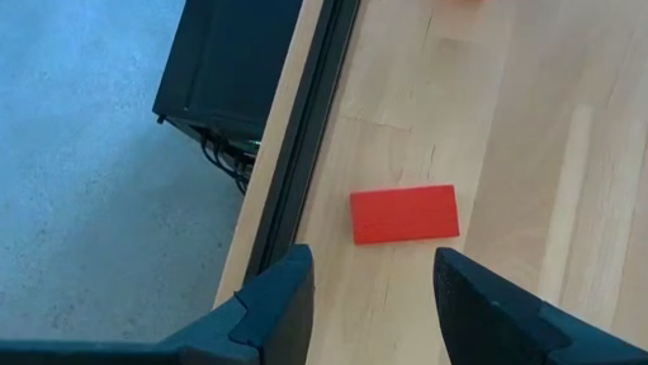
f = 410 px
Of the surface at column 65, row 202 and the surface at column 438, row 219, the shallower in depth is the surface at column 438, row 219.
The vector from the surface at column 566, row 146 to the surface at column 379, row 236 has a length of 13 cm.
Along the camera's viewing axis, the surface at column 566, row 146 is 25 cm out.
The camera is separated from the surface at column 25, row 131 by 119 cm.
